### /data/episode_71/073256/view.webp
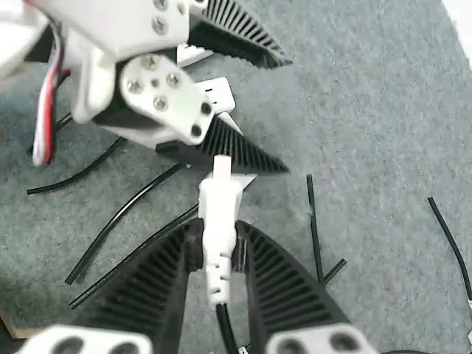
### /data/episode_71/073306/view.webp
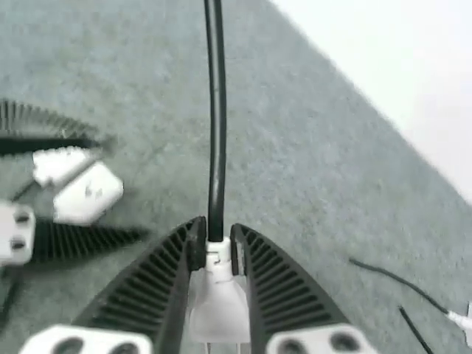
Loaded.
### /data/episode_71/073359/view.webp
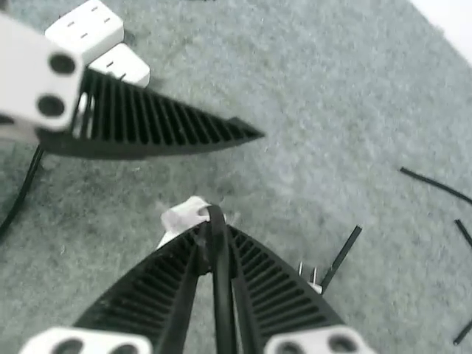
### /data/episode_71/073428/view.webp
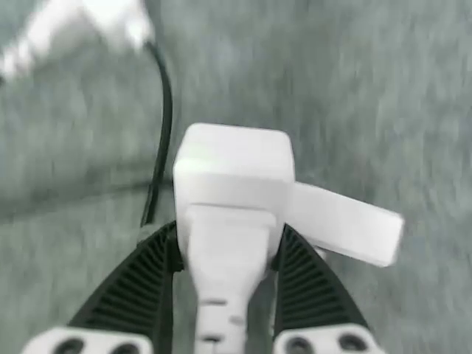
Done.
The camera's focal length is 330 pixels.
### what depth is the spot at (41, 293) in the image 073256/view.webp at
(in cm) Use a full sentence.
The spot at (41, 293) in the image 073256/view.webp has a depth from the camera of 25.5 cm.

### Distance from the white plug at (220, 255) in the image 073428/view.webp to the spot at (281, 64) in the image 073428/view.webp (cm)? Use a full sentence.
A string stretched from the spot at (281, 64) in the image 073428/view.webp to the white plug at (220, 255) in the image 073428/view.webp would measure 9.7 cm.

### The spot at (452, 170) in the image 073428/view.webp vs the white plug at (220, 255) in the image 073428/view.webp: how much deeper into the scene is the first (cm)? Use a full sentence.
The spot at (452, 170) in the image 073428/view.webp sits deeper in the scene than the white plug at (220, 255) in the image 073428/view.webp, by 6.3 cm.

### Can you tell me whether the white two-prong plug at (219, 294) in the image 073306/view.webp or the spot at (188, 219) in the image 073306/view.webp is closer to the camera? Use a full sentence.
Looking at the white two-prong plug at (219, 294) in the image 073306/view.webp and the spot at (188, 219) in the image 073306/view.webp, what sits nearer the lens is the white two-prong plug at (219, 294) in the image 073306/view.webp.

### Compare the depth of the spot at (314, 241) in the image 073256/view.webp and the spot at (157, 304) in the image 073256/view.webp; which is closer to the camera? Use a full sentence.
When the spot at (314, 241) in the image 073256/view.webp and the spot at (157, 304) in the image 073256/view.webp are compared by distance to the camera, the closer is the spot at (157, 304) in the image 073256/view.webp.

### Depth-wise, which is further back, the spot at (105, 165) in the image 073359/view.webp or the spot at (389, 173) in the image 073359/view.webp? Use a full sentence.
Of the spot at (105, 165) in the image 073359/view.webp and the spot at (389, 173) in the image 073359/view.webp, the one with the larger depth is the spot at (389, 173) in the image 073359/view.webp.

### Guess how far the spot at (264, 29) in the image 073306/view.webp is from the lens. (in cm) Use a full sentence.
The distance between the lens and the spot at (264, 29) in the image 073306/view.webp is 43.1 cm.

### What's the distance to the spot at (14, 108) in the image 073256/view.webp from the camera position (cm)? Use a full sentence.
Relative to the camera, the spot at (14, 108) in the image 073256/view.webp sits at a depth of 26.1 cm.

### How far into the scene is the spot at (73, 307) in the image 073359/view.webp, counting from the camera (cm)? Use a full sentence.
Measured from the camera, the spot at (73, 307) in the image 073359/view.webp is 20.0 cm away.

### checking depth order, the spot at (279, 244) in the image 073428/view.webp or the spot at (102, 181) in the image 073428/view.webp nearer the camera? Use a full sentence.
Looking at the spot at (279, 244) in the image 073428/view.webp and the spot at (102, 181) in the image 073428/view.webp, the camera sits closer to the spot at (279, 244) in the image 073428/view.webp.

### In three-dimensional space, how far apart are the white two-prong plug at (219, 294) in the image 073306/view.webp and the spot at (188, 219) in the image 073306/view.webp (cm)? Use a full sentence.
Between the white two-prong plug at (219, 294) in the image 073306/view.webp and the spot at (188, 219) in the image 073306/view.webp, the distance is 18.4 cm.

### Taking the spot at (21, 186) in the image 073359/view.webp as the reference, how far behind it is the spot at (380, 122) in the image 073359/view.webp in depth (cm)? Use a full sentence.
Relative to the camera, the spot at (380, 122) in the image 073359/view.webp is deeper than the spot at (21, 186) in the image 073359/view.webp by 10.3 cm.

